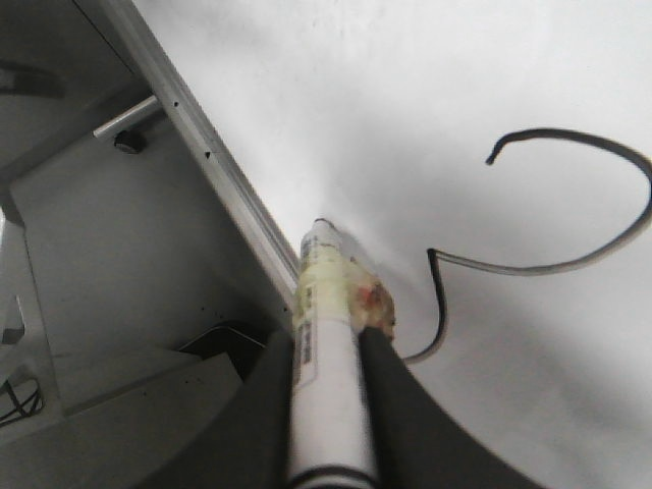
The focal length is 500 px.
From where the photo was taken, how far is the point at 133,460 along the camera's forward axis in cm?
54.7

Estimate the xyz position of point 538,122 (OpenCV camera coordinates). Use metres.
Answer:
(0.056, -0.030, 0.136)

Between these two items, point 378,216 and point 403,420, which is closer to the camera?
point 403,420

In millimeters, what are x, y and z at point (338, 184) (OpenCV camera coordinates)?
(3, -19, 191)

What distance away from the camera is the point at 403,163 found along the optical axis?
0.169 m

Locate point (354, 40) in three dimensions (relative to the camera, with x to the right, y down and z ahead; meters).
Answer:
(0.008, -0.067, 0.172)

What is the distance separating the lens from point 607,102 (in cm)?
12.4

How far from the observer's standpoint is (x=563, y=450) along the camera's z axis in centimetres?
15.0

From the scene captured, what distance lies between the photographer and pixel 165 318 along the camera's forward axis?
123.3 cm

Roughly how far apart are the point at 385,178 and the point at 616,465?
0.109 meters

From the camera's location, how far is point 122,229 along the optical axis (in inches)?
52.40

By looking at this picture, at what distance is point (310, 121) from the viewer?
19.4 centimetres

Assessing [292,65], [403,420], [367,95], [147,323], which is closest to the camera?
[403,420]

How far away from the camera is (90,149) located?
140.3 cm

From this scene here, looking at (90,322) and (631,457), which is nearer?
(631,457)

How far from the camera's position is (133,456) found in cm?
55.1

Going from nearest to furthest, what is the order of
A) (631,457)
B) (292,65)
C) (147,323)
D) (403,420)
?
(403,420) < (631,457) < (292,65) < (147,323)

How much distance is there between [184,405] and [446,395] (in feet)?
1.970

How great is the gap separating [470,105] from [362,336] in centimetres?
8.0

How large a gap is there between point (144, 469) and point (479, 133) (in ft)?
1.815

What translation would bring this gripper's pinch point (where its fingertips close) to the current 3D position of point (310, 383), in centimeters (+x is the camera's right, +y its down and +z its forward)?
(-0.4, -0.5, -2.9)

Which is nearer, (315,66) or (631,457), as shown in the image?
(631,457)

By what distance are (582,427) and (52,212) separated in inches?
60.94

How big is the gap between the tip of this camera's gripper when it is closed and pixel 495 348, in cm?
6.7

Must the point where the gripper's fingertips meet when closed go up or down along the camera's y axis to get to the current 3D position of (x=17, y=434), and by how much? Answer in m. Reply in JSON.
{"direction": "down", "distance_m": 0.144}

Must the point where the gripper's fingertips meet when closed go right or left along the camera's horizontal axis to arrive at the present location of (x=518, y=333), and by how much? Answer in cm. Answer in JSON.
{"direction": "right", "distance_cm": 5.6}

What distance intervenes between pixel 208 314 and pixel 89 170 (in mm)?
566
